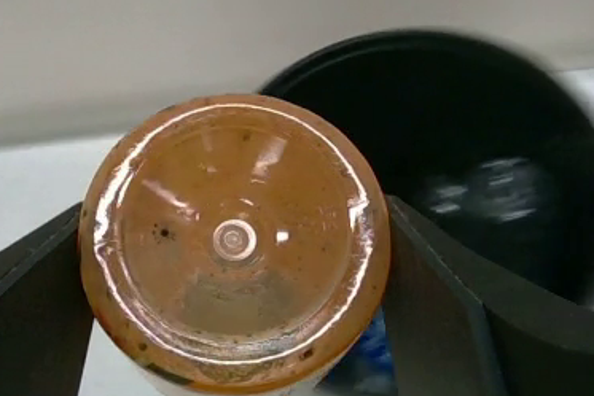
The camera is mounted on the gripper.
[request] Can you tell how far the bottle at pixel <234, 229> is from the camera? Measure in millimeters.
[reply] 134 millimeters or so.
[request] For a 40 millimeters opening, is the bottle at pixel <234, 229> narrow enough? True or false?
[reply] False.
